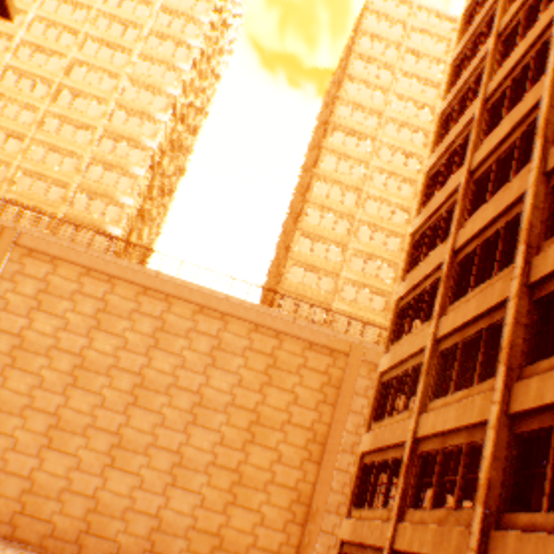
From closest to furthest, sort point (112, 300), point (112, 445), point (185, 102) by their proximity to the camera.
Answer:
point (112, 445) → point (112, 300) → point (185, 102)

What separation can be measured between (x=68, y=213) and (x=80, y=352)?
17004 millimetres

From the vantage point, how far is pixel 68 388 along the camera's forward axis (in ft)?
133

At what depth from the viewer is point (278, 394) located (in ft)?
141

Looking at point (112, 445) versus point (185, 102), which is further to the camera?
point (185, 102)

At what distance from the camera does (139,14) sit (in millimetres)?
62445

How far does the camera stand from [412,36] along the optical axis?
222ft

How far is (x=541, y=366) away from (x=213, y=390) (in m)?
31.6

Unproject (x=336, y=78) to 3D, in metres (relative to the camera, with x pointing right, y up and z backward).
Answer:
(6.98, 22.96, -74.59)

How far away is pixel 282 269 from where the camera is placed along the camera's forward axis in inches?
2314

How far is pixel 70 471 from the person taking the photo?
128ft

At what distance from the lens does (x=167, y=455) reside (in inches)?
1584

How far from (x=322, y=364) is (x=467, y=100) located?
22.4m

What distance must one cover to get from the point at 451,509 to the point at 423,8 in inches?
2586

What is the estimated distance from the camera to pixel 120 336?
139 ft

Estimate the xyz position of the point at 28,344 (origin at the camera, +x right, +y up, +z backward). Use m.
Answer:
(-15.94, -4.42, -41.05)

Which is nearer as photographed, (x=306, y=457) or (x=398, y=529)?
(x=398, y=529)

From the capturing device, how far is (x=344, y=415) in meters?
42.8

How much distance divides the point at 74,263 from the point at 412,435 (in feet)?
103

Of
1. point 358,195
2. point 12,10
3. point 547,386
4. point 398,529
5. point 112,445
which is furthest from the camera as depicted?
point 358,195

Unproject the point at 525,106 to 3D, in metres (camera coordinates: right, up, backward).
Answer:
(7.06, 4.82, -18.08)

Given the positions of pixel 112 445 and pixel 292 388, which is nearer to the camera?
pixel 112 445

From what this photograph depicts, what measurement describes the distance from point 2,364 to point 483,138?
106 ft
